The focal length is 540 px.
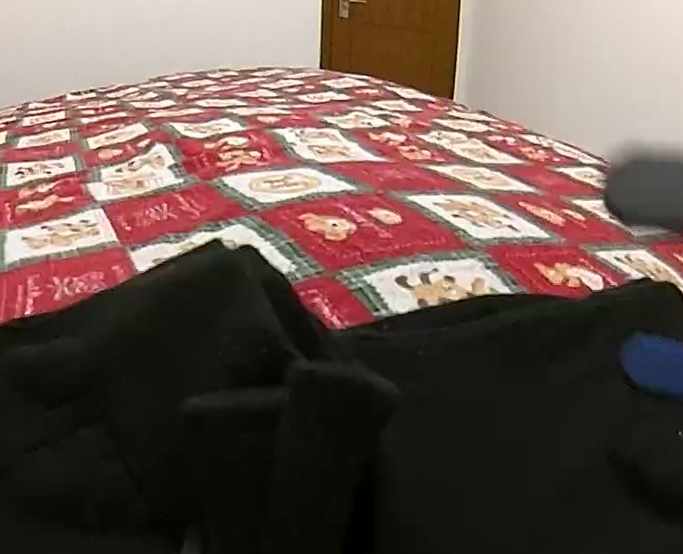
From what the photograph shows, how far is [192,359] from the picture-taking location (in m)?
0.124

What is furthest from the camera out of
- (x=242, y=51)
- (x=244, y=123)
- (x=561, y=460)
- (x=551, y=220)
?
(x=242, y=51)

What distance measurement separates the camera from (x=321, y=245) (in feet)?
0.966

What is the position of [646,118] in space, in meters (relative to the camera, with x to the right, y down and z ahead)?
(1.420, -0.814, 2.135)

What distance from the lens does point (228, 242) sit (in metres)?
0.300

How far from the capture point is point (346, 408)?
8.6 cm

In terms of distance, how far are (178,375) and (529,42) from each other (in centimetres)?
299.8

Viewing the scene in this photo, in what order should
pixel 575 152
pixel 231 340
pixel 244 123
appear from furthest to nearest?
pixel 575 152 > pixel 244 123 > pixel 231 340

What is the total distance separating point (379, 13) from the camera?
8.642ft

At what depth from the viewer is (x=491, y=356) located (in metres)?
0.189

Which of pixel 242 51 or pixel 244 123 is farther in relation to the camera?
pixel 242 51

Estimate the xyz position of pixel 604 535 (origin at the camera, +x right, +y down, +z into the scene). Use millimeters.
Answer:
(83, 71, 134)

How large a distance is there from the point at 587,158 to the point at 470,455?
2.143ft

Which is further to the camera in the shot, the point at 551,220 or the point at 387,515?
the point at 551,220

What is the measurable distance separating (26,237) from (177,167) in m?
0.174

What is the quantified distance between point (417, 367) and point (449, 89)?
124.44 inches

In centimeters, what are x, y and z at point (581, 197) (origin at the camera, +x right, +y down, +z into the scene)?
(23.9, -9.0, 49.6)

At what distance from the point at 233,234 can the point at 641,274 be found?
0.274 m

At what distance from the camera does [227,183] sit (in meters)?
0.406

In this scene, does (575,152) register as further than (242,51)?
No

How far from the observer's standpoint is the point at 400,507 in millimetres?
131

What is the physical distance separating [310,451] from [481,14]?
3.272 meters

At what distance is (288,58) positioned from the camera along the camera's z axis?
2521 millimetres
